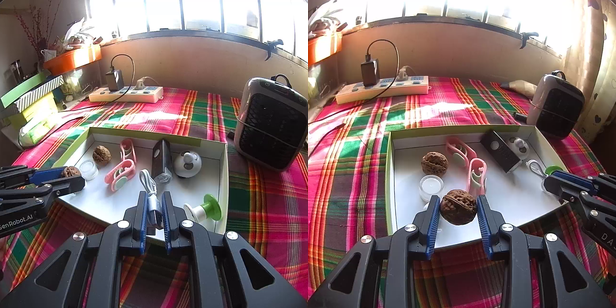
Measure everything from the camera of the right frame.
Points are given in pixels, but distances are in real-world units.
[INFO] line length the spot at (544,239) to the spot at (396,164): 7.1 inches.
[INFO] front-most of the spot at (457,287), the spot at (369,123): The spot at (457,287).
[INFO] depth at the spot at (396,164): 7.1 inches.
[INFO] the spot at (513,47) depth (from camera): 17.2 inches.
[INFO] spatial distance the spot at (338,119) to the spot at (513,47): 23.8 inches.
